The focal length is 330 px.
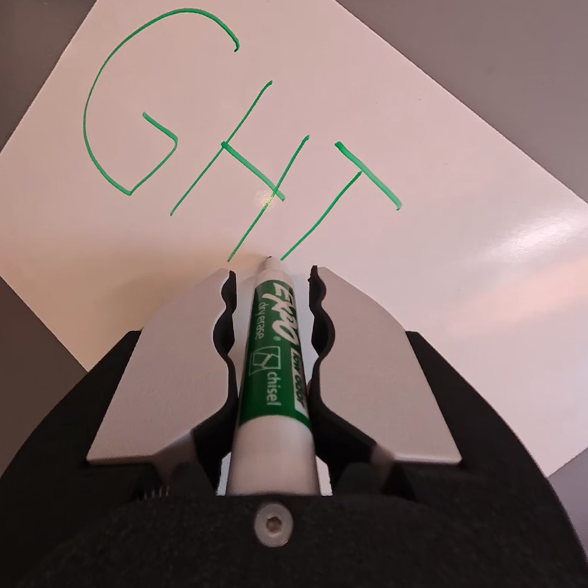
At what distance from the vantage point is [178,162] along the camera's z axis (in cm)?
17.1

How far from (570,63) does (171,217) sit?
19.1 centimetres

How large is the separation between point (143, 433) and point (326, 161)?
0.140 meters

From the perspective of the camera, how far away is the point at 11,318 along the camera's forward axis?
193 mm

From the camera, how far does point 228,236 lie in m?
0.169

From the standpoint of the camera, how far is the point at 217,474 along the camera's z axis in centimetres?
17.4

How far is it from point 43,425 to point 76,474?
16mm

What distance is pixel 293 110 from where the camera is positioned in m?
0.161

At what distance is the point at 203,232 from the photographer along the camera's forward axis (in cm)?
17.1

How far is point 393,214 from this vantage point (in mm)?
157

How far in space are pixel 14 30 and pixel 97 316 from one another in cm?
17.4

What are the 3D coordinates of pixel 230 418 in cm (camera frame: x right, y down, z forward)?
(-1.5, 2.8, 7.4)

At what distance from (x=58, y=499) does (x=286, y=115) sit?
16.7 cm

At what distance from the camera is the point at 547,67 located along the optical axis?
0.145 metres

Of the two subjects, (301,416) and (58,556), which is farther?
(301,416)

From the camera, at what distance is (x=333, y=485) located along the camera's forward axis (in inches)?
6.53

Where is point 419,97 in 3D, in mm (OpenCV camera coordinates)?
(56, -89, 153)

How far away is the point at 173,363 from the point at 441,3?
7.37 inches

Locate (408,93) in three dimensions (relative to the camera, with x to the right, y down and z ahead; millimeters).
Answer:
(51, -91, 153)
